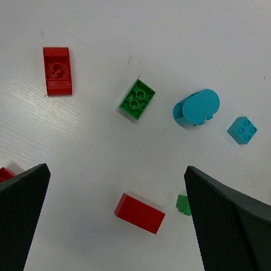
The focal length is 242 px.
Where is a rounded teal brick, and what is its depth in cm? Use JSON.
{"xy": [195, 108], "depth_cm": 33.2}
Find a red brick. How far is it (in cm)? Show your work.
Pixel: (57, 79)
Opposite edges: (55, 47), (60, 95)
Span in pixels = √((60 - 55)² + (95 - 47)²) = 48 px
Actual span ≈ 6.0 cm
Depth = focal length · actual span / span in pixels = 242 · 6.0 / 48 = 30.2 cm
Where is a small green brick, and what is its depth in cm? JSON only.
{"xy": [182, 203], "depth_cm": 34.5}
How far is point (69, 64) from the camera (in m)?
0.305
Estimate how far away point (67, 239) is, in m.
0.317
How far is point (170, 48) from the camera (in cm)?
35.9
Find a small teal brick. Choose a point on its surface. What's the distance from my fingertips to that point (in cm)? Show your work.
Where the fingertips would meet: pixel (115, 169), depth ≈ 14.9 cm
Small teal brick: pixel (242, 130), depth ≈ 36.8 cm
Forward = object depth - fingertip depth = 36.8 - 14.9 = 21.9 cm
Right of the fingertips ≈ 18.6 cm
Down from the fingertips ≈ -3.4 cm
Distance = √(forward² + right² + down²) = √(21.9² + 18.6² + (-3.4)²) = 28.9 cm
